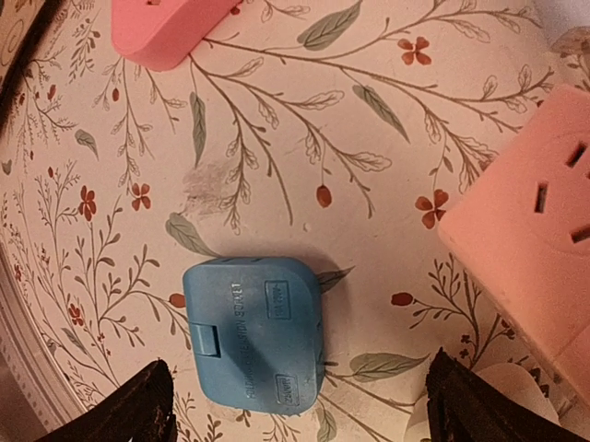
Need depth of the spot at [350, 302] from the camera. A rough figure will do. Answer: Close to 118 millimetres.
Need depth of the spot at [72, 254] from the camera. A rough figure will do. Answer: Close to 162 millimetres.
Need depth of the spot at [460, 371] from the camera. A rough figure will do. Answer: Close to 76 millimetres.
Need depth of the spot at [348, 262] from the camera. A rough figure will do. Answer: Close to 118 millimetres.
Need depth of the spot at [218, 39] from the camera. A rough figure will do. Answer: Close to 127 millimetres.
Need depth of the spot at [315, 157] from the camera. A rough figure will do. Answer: Close to 119 millimetres.
